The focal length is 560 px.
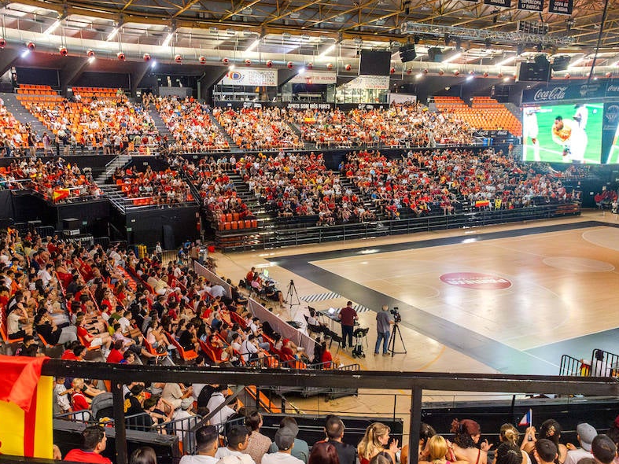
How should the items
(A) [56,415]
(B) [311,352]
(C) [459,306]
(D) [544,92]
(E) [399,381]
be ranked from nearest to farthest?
1. (E) [399,381]
2. (A) [56,415]
3. (B) [311,352]
4. (C) [459,306]
5. (D) [544,92]

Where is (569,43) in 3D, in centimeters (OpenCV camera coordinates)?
(1339, -975, 3171)

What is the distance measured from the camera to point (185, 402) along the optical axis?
21.4ft

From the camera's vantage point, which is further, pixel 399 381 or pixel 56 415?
pixel 56 415

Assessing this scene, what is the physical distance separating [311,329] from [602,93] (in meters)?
16.4

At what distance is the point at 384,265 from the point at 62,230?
1124cm

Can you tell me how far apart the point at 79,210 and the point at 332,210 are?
1095 cm

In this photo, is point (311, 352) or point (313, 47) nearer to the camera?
point (311, 352)

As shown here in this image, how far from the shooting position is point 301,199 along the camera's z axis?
25.2m

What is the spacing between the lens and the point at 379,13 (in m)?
25.2

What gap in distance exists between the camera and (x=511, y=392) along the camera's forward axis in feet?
6.07

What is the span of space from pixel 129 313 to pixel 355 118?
31501mm

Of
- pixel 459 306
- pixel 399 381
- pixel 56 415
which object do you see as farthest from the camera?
pixel 459 306

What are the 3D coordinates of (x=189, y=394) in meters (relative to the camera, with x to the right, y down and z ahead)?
(-1.56, 2.10, 6.92)

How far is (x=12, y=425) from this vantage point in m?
1.93

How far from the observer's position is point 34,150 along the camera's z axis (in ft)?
70.4

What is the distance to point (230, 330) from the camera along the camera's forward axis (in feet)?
33.1

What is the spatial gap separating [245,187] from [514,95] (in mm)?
32543

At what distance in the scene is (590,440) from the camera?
17.6 ft

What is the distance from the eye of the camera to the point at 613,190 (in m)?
35.3

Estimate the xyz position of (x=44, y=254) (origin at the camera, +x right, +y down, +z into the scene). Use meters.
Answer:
(-6.39, 0.53, 12.71)

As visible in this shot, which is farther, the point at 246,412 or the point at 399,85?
the point at 399,85

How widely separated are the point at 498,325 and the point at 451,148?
24.4 metres
